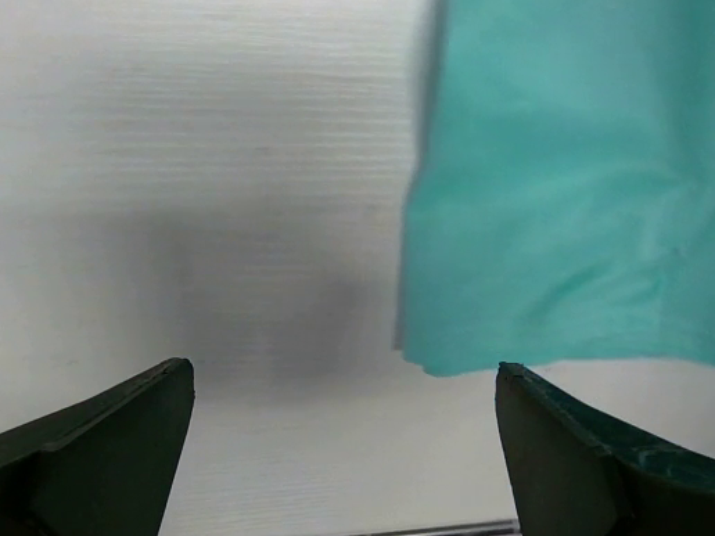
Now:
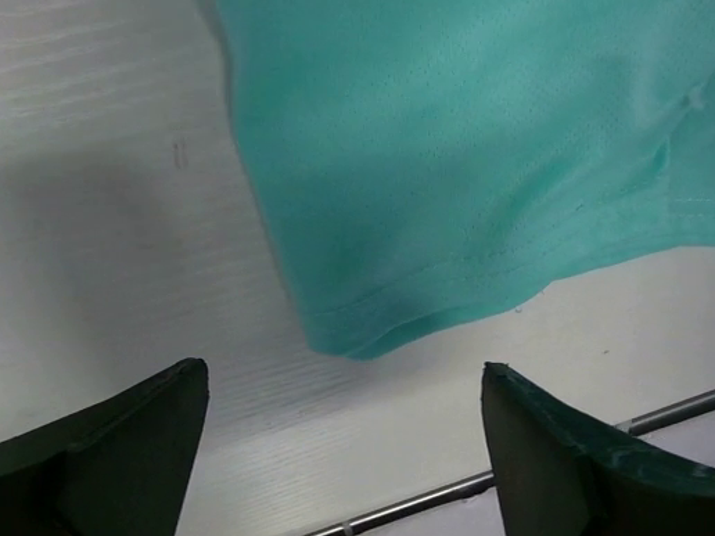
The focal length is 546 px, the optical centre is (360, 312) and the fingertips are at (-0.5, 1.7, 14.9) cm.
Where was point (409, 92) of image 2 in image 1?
[510, 208]
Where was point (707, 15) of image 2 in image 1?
[690, 204]
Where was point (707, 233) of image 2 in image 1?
[686, 348]
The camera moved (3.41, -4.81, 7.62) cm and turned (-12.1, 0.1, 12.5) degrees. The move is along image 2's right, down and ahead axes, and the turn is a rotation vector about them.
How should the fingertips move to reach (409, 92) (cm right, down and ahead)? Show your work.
Match in image 1: (510, 208)
Lens distortion: small
Without the rotation = (510, 208) rotated by (12.1, -0.1, -12.5) degrees = (479, 49)
Parallax in x = 479 - 409 = 70 px
Pixels from centre = 479 - 360 = 119 px
Depth = (focal length * move right - pixels from centre * move ahead) / parallax = (546 * 3.41 - 119 * 7.62) / 70 = (1861.86 - 906.78) / 70 = 955.08 / 70 = 13.6 cm
Right of the camera = (x - centre x) * depth / focal length = (409 - 360) * 13.6 / 546 = 1.2 cm
Down from the camera = (y - centre y) * depth / focal length = (92 - 312) * 13.6 / 546 = -5.5 cm
From the fingertips = (right, down, depth) - fingertips = (1.2, -5.5, 13.6) - (-0.5, 1.7, 14.9) = (1.7, -7.2, -1.3) cm
Is that point where the fingertips would close? no
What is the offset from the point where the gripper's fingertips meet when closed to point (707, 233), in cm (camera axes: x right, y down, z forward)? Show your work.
Match in image 1: (686, 348)
Lens distortion: small
Without the rotation = (686, 348) rotated by (12.1, -0.1, -12.5) degrees = (679, 160)
Parallax in y = 160 - 233 = -73 px
Pixels from centre = 160 - 312 = -152 px
Depth = (focal length * move down - pixels from centre * move ahead) / parallax = (546 * (-4.81) - (-152) * 7.62) / (-73) = (-2626.26 - (-1158.24)) / (-73) = -1468.02 / (-73) = 20.1 cm
Right of the camera ~ 12.9 cm
Down from the camera ~ -3.0 cm
From the fingertips = (right, down, depth) - fingertips = (12.9, -3.0, 20.1) - (-0.5, 1.7, 14.9) = (13.4, -4.7, 5.2) cm
Is that point where the fingertips would close? no
